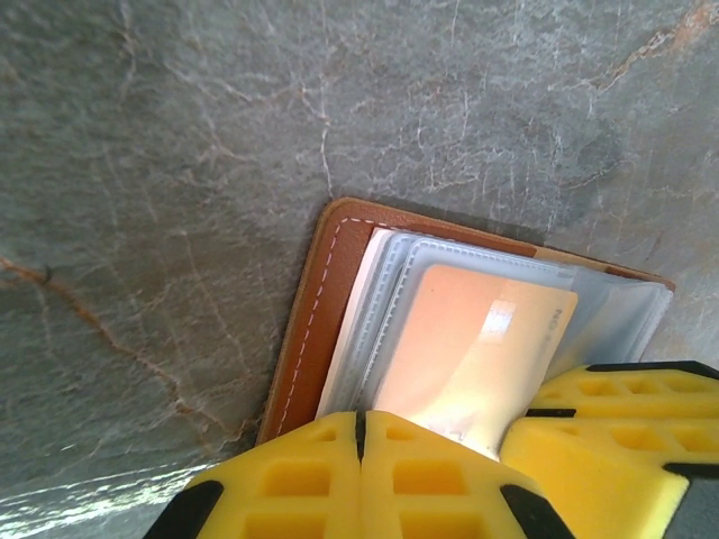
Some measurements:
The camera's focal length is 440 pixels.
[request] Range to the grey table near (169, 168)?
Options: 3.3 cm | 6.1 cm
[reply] 6.1 cm
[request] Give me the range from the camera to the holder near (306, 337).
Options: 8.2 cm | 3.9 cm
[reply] 8.2 cm
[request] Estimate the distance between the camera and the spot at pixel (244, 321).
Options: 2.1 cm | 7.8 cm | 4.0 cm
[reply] 7.8 cm
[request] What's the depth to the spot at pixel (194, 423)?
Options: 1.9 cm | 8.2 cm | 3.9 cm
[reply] 8.2 cm
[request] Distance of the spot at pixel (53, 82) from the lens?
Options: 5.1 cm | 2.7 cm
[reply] 5.1 cm
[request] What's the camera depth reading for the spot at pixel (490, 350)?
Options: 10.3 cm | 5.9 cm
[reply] 10.3 cm
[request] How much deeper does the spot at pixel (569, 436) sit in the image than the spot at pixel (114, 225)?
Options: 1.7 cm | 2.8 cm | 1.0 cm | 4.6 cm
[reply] 4.6 cm
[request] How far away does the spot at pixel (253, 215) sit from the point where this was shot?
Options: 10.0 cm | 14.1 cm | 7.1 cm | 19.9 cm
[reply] 7.1 cm
